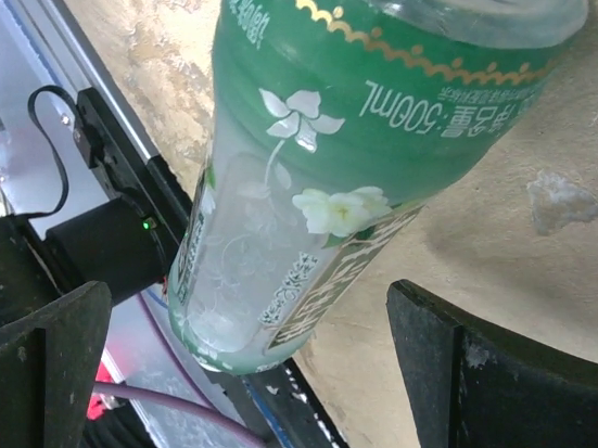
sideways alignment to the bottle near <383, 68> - right: 2.1 centimeters
